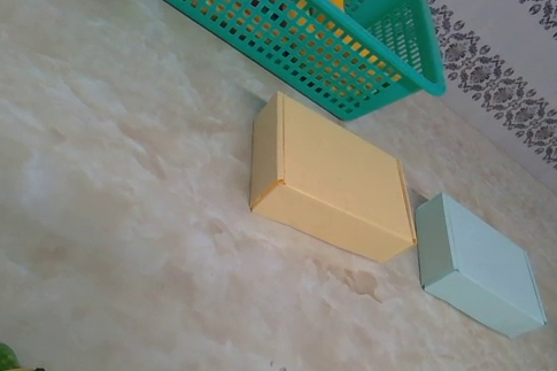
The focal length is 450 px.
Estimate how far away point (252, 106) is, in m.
0.425
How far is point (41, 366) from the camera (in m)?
0.223
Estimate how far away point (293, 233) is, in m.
0.378
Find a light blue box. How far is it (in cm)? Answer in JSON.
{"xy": [479, 264], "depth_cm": 45.6}
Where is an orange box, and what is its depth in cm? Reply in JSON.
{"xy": [330, 177], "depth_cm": 37.2}
